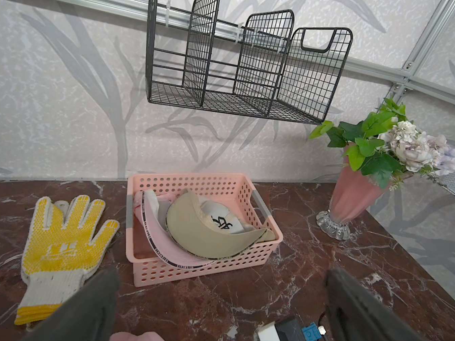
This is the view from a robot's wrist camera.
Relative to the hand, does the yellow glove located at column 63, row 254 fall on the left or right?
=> left
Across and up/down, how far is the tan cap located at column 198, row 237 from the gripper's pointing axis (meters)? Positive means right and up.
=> -0.038, -0.212
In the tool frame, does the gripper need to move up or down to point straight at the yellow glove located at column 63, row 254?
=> down
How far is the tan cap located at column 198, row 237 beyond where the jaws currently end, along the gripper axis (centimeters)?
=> 22.7
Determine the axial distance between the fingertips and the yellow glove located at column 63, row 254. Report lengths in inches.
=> 8.6
